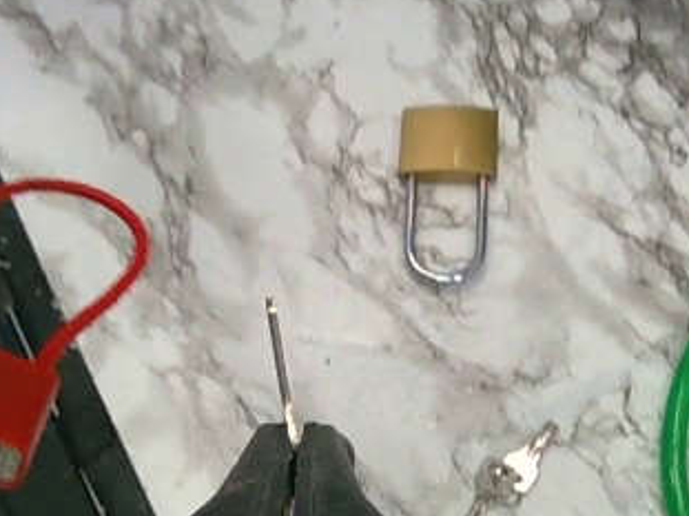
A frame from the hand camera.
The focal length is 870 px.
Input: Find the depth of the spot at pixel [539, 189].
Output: Maybe 20 in.
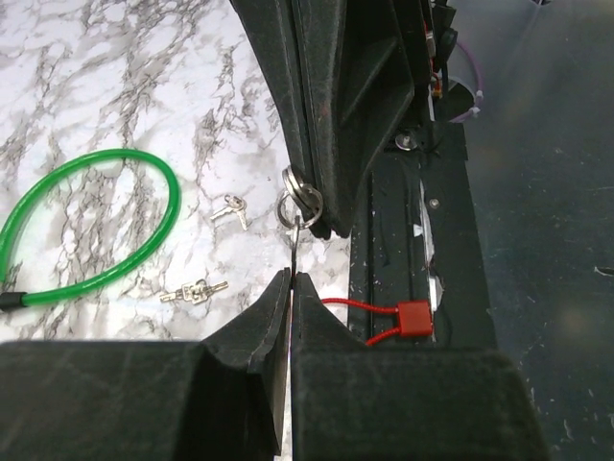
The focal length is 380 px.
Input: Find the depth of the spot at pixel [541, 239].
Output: Maybe 17 in.
